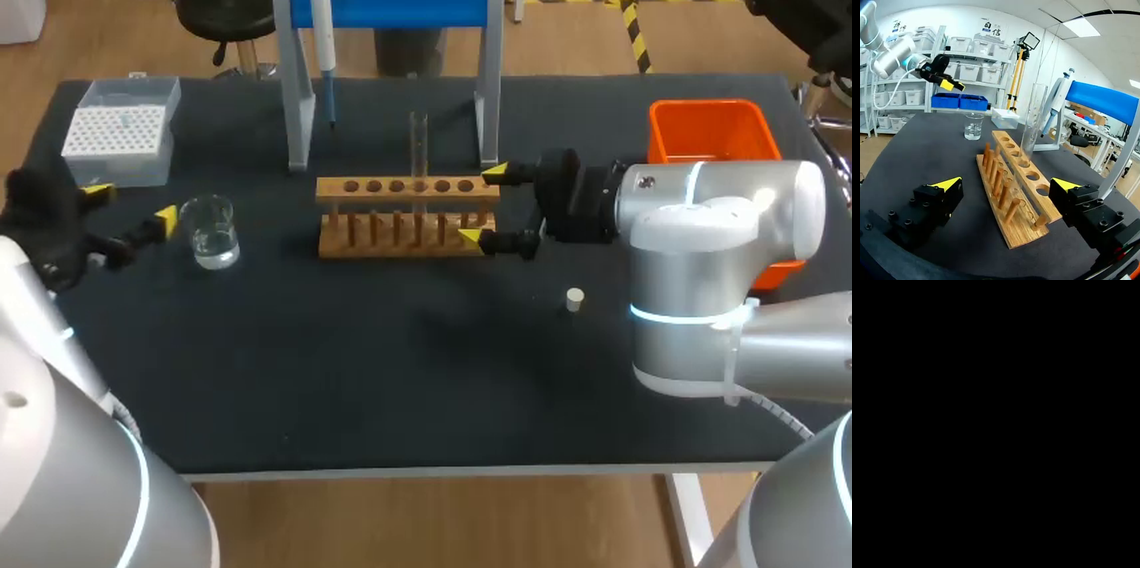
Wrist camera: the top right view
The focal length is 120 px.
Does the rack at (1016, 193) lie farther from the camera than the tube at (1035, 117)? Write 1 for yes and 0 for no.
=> 1
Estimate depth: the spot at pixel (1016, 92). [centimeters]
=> 201.7
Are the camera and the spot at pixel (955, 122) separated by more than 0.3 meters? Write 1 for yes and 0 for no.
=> 1
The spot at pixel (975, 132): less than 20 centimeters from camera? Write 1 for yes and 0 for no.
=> 0
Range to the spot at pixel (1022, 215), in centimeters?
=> 17.3
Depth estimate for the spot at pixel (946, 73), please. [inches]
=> 55.1
